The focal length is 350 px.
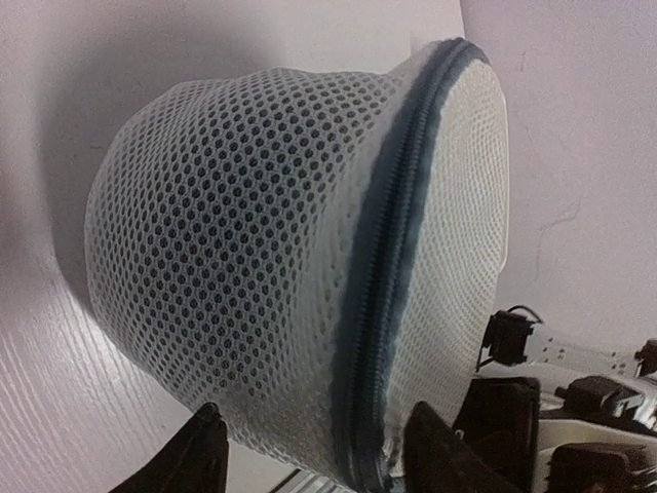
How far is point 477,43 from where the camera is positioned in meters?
0.594

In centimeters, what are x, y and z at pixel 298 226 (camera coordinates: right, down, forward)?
(-0.5, -0.3, 8.3)

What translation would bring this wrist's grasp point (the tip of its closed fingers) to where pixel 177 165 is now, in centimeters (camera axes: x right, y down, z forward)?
(-4.1, -7.5, 0.4)

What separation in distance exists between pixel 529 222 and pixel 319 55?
590 mm

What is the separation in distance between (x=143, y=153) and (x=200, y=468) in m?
0.098

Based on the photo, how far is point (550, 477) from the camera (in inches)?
4.27

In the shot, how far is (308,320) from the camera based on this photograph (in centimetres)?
7.7

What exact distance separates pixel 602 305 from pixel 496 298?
0.830ft

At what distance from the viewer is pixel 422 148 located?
0.231ft

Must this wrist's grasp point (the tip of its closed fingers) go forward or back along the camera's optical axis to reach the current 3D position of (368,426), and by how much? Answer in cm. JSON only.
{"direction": "back", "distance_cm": 2.0}

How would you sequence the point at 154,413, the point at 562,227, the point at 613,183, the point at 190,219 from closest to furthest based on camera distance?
the point at 190,219 < the point at 154,413 < the point at 613,183 < the point at 562,227

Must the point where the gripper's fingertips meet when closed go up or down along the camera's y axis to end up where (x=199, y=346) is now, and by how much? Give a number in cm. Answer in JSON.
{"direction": "up", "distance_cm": 2.2}

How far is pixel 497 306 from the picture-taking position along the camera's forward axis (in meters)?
0.734

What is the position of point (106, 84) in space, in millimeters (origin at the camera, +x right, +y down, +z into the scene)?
(-105, -77, 138)

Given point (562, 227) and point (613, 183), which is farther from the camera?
point (562, 227)

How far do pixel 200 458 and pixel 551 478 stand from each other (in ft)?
0.488

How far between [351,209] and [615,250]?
0.748 meters

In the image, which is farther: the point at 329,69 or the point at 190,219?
the point at 329,69

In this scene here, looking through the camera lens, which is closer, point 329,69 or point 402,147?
point 402,147

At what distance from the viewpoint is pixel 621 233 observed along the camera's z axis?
518 millimetres

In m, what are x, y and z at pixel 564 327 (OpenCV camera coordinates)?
(0.548, 0.192, 0.641)

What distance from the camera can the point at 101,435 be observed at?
147 millimetres

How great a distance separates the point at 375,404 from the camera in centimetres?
7.2

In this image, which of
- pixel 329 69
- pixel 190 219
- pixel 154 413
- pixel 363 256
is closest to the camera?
pixel 363 256

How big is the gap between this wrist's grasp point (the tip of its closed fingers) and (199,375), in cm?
3.7

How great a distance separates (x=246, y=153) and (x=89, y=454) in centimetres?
18.5

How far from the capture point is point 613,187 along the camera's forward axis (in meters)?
0.509
